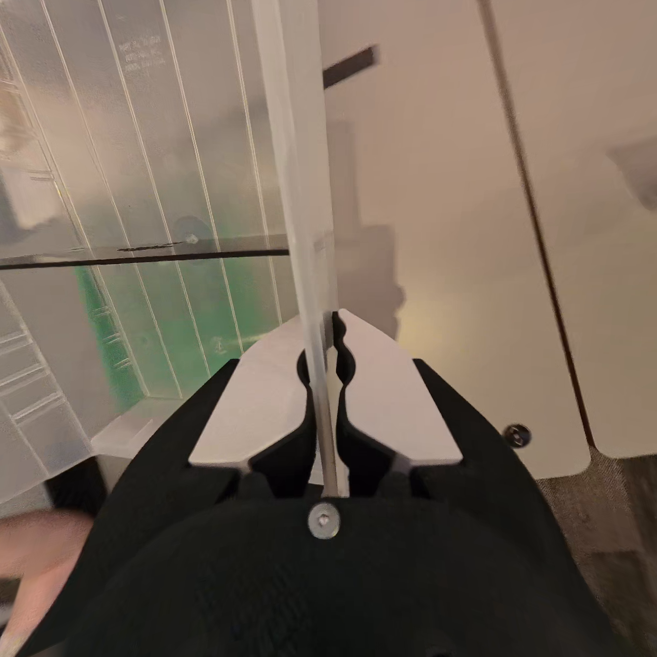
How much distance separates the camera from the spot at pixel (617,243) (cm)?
Estimated at 33.3 centimeters.
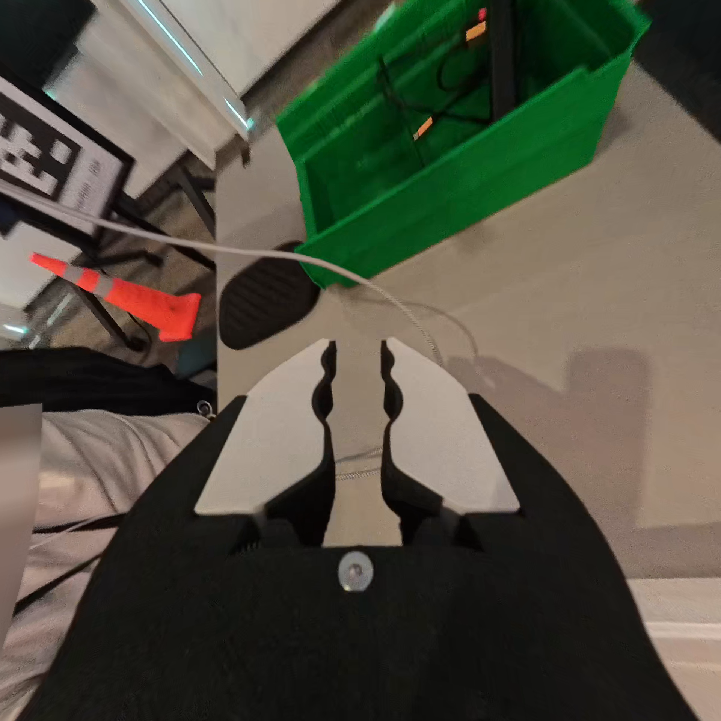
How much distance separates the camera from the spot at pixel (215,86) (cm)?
Estimated at 201.6 centimeters.
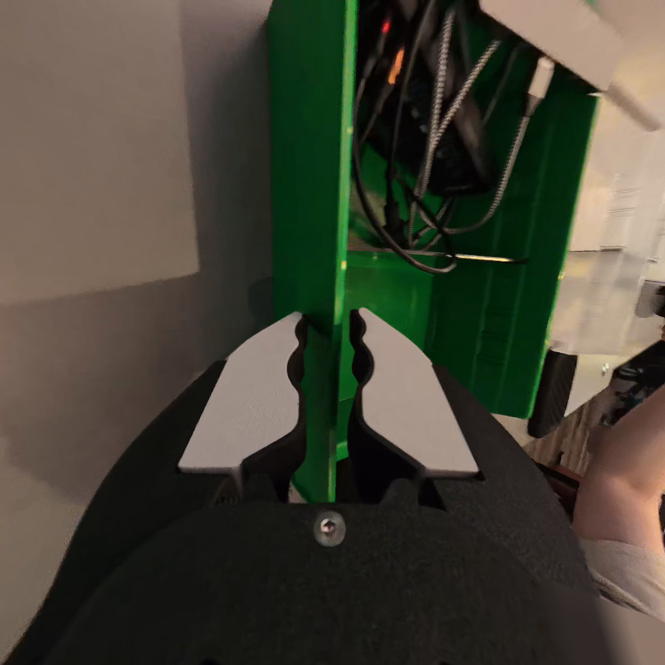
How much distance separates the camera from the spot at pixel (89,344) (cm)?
Estimated at 15.2 centimeters.
